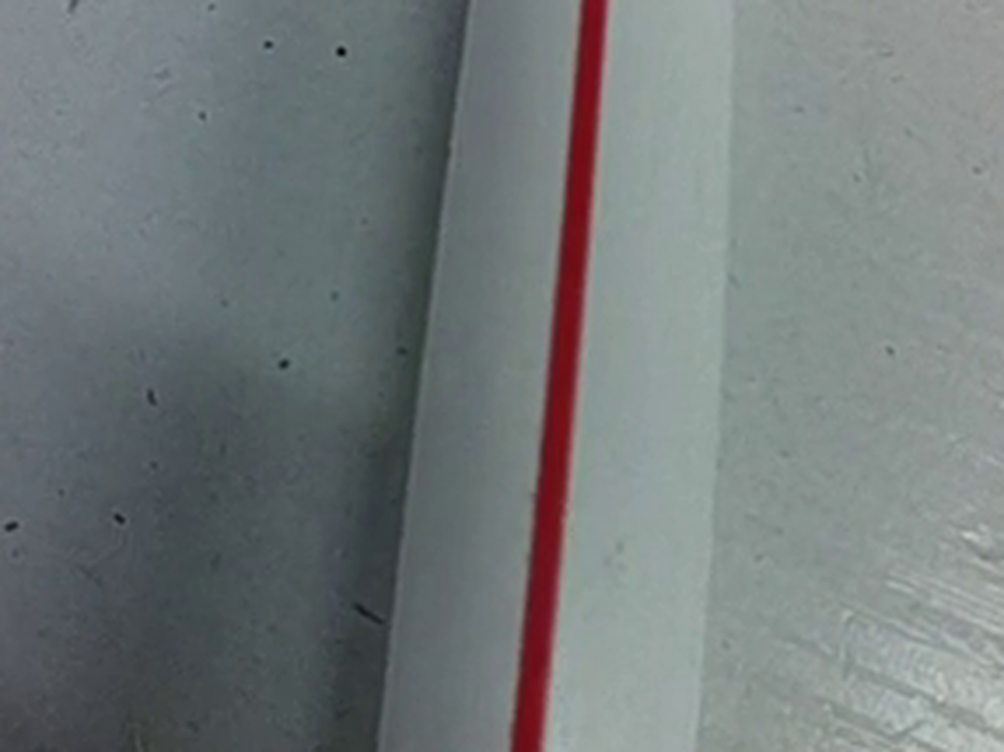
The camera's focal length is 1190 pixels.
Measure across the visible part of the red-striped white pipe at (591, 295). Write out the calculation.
Physical span ≈ 2.7 cm
Edges: (433, 278), (719, 310)
Apparent span = √((719 - 433)² + (310 - 278)²) = 288 px
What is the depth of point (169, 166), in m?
0.124
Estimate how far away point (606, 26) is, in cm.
11.7
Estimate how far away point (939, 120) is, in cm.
11.8
